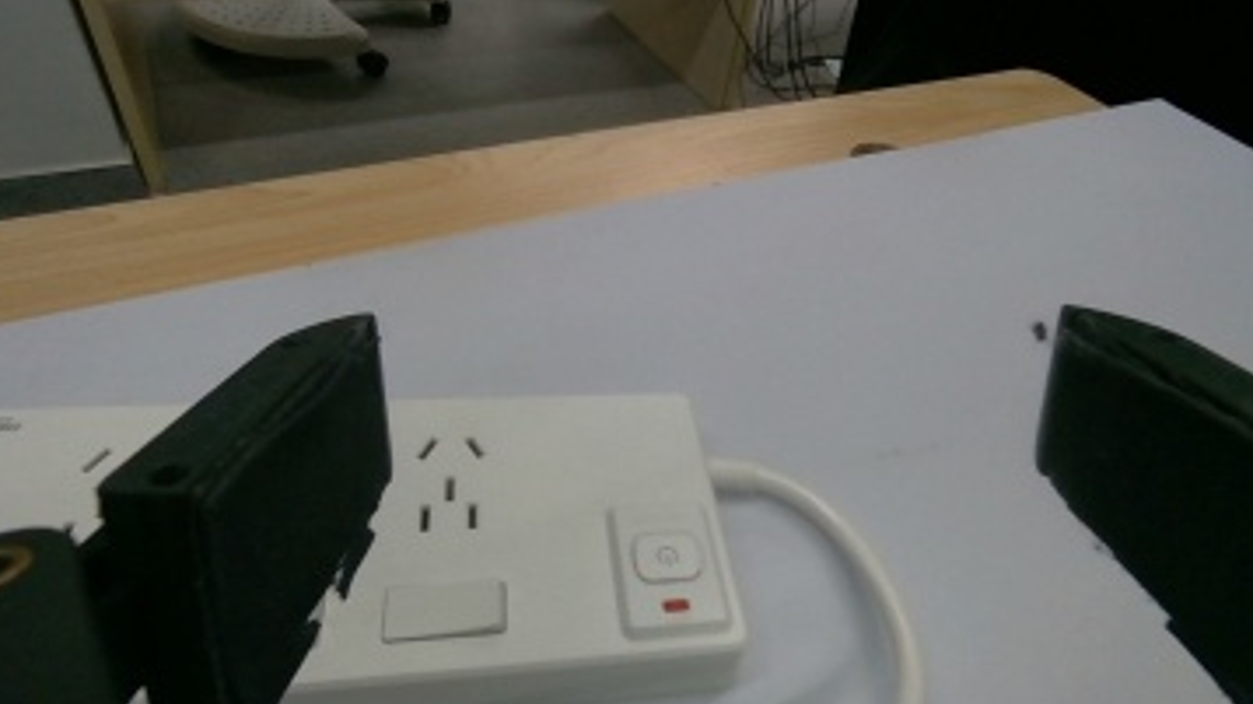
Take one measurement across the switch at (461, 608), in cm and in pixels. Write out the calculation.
Physical size ≈ 2.9 cm
Edges: (388, 614), (507, 605)
Apparent size = √((507 - 388)² + (614 - 605)²) = 119 px
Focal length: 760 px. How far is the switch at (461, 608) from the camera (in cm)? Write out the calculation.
Distance = focal length · physical size / apparent size = 760 · 2.9 / 119 = 18.5 cm
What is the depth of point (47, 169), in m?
1.218
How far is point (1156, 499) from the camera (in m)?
0.075
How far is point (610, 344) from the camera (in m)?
0.302
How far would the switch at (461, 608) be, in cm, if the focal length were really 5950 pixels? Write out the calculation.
Distance = focal length · physical size / apparent size = 5950 · 2.9 / 119 = 145.0 cm
